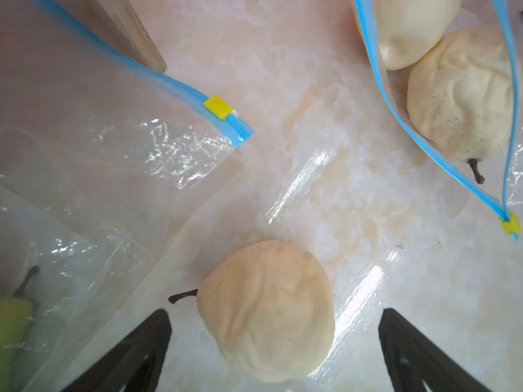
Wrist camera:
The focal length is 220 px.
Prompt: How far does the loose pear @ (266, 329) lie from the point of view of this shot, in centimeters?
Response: Estimated at 11.4 cm.

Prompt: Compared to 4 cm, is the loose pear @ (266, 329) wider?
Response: Yes.

